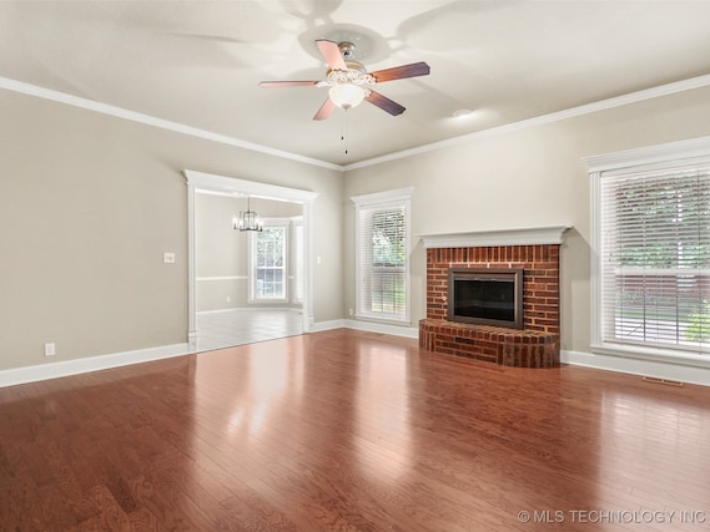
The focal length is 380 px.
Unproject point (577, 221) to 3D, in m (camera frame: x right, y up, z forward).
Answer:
(2.55, 0.52, 4.46)

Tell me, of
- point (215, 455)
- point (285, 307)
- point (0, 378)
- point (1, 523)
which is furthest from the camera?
point (285, 307)

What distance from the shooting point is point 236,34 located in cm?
293

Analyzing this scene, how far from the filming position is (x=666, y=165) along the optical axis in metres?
3.90

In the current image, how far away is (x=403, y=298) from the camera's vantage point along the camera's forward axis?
6.16m

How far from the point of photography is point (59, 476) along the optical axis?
2.08 metres

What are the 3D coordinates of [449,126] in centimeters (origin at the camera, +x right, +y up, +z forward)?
(122, 181, 500)

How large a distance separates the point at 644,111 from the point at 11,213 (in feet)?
21.1

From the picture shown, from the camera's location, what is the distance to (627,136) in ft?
13.6

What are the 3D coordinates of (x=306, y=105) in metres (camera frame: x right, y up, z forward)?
(-0.54, 1.78, 4.24)

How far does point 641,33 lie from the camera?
9.80 feet

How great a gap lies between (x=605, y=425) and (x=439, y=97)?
335cm

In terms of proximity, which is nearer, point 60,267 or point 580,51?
point 580,51

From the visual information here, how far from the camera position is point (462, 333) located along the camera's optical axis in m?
4.89

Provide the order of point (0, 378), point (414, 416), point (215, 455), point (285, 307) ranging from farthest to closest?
point (285, 307), point (0, 378), point (414, 416), point (215, 455)

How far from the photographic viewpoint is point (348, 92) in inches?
117

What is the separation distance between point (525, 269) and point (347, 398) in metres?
2.81

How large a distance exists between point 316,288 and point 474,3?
15.7 feet

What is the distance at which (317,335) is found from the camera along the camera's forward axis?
20.4ft

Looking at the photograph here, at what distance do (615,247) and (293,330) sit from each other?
4844 mm

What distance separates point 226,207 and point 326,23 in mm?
7655

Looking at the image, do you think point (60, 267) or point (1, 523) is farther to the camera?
point (60, 267)

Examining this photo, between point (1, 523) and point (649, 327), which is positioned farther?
point (649, 327)
